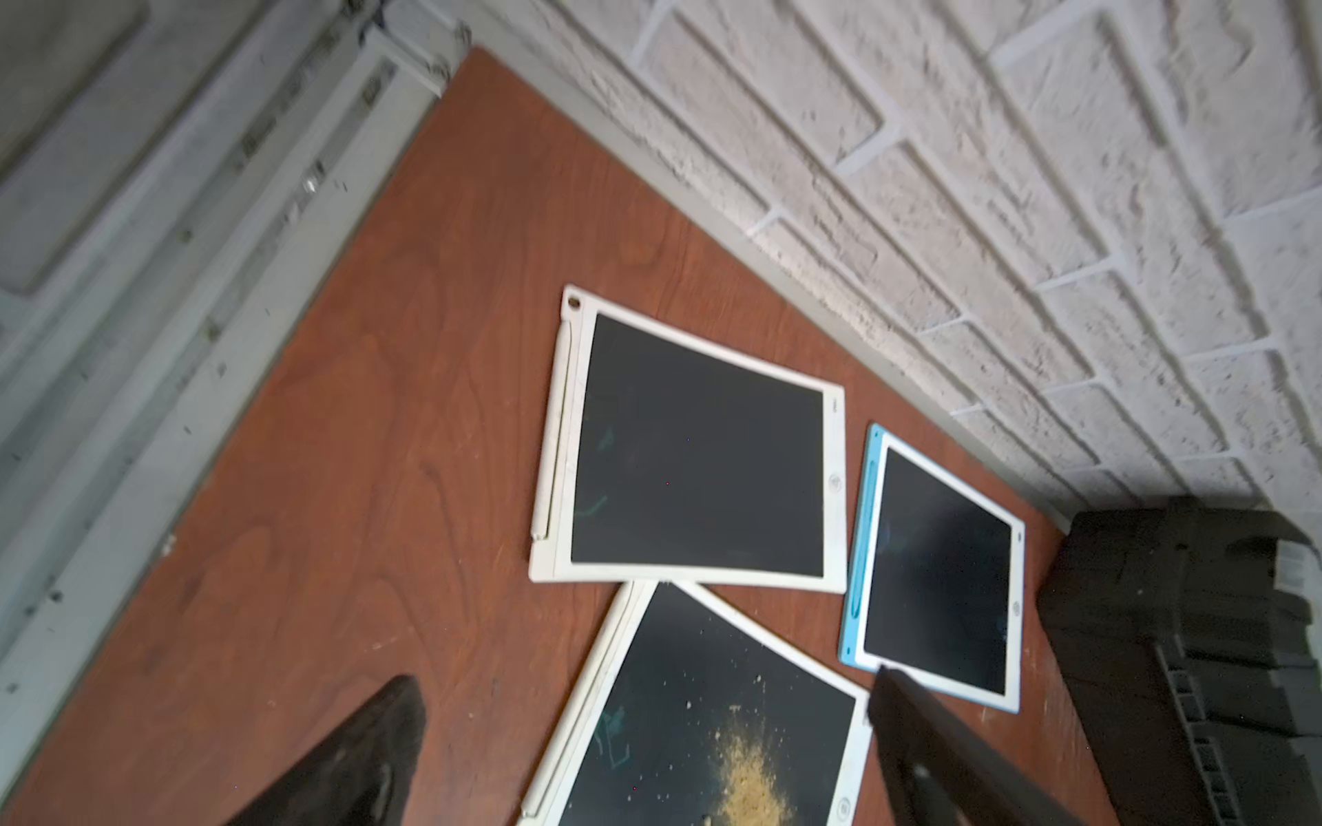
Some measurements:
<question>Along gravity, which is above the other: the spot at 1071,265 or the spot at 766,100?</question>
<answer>the spot at 1071,265</answer>
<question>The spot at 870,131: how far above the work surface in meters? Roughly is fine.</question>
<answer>about 0.10 meters</answer>
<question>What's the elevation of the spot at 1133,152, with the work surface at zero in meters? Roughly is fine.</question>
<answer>about 0.19 meters</answer>
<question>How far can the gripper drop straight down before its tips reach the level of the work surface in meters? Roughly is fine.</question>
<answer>about 0.17 meters</answer>
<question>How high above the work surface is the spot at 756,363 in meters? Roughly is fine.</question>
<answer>about 0.00 meters</answer>
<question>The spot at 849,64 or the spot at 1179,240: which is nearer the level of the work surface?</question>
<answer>the spot at 849,64</answer>
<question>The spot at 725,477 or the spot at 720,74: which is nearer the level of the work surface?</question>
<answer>the spot at 725,477</answer>
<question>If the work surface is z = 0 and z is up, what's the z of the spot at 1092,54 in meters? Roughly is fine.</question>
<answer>about 0.19 meters</answer>
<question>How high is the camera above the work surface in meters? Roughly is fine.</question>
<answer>about 0.26 meters</answer>
